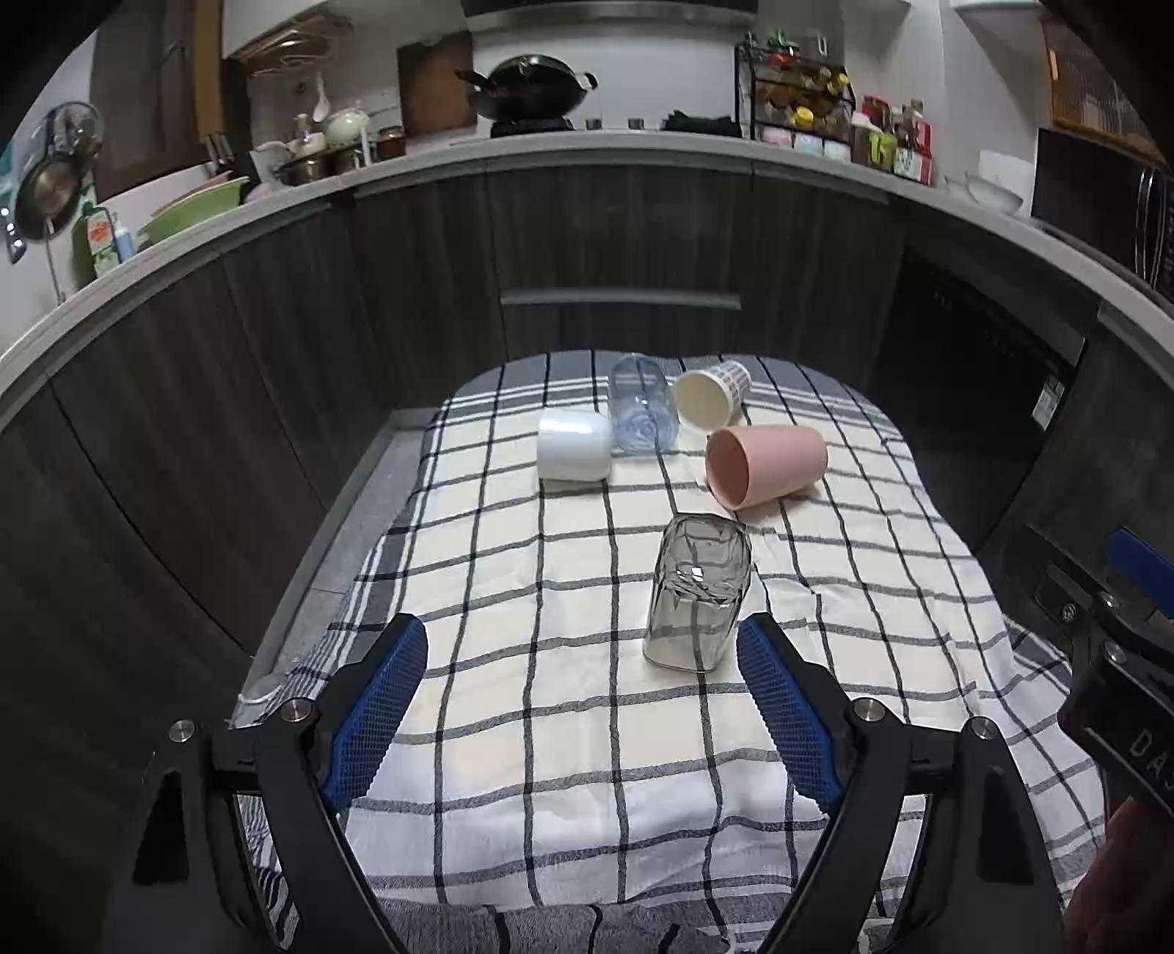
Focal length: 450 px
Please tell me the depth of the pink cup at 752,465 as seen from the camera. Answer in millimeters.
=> 349 millimeters
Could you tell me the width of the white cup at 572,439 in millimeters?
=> 64 millimeters
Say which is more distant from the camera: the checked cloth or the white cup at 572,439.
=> the white cup
